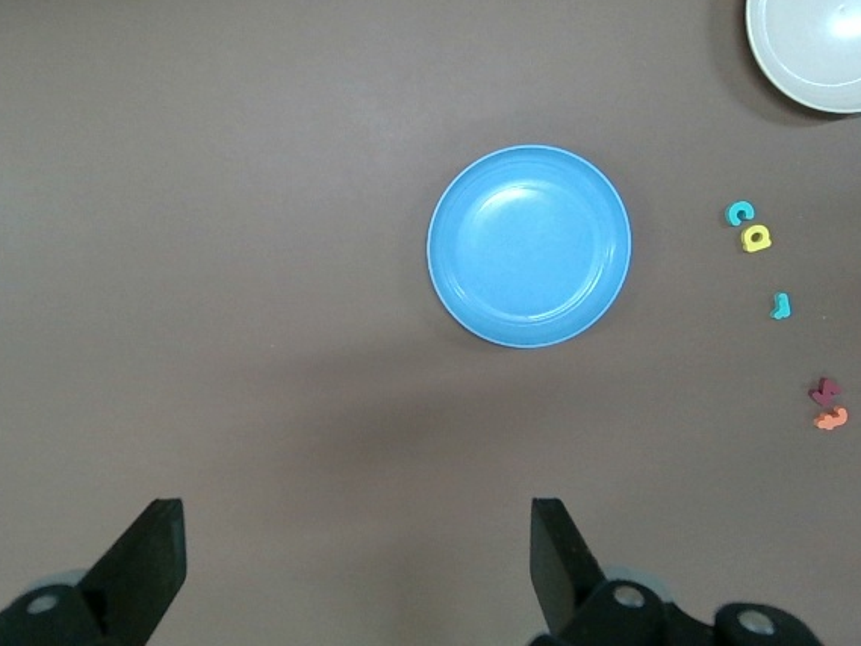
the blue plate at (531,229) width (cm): 19.7
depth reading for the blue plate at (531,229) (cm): 58.3
